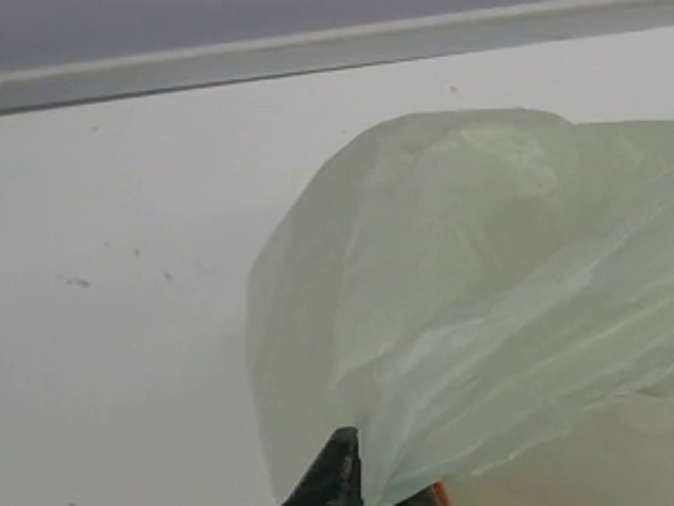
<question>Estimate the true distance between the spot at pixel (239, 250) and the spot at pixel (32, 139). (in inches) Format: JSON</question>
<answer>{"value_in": 6.5}</answer>
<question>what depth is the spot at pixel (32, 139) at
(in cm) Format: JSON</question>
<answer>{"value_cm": 59.9}</answer>
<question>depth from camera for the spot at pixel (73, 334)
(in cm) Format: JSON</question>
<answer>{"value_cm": 52.8}</answer>
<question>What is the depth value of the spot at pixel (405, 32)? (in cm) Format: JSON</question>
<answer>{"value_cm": 61.2}</answer>
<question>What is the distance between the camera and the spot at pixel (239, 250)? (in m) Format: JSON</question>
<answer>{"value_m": 0.542}</answer>
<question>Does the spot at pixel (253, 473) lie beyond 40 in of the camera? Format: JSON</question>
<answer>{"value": false}</answer>
